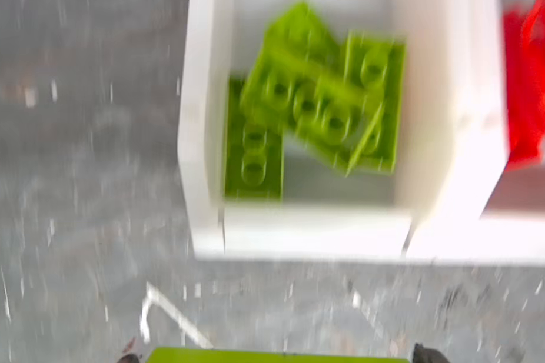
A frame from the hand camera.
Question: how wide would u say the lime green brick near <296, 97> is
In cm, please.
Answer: 3.3 centimetres

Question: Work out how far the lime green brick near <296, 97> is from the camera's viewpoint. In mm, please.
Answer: 194 millimetres

